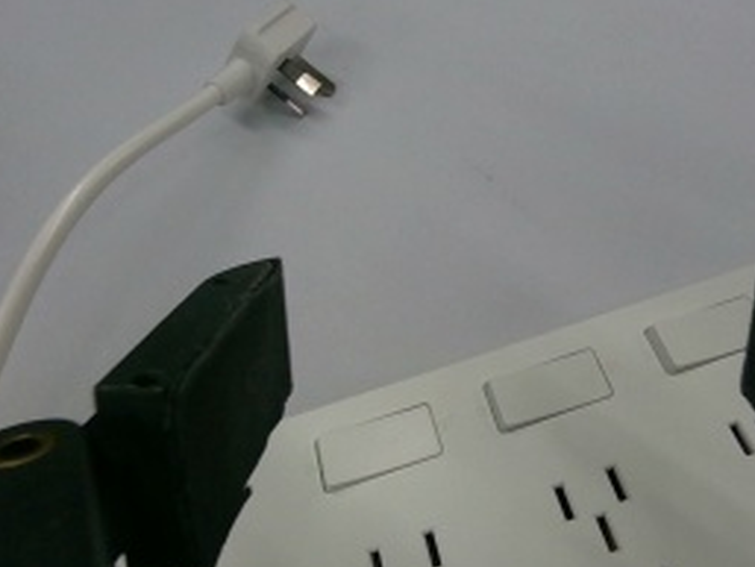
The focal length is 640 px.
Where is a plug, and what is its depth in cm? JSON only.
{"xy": [268, 66], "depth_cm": 24.0}
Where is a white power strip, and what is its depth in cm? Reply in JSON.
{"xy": [553, 474], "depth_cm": 14.7}
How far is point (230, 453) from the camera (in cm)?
7.7
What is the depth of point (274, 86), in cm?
25.9
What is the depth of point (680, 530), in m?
0.14
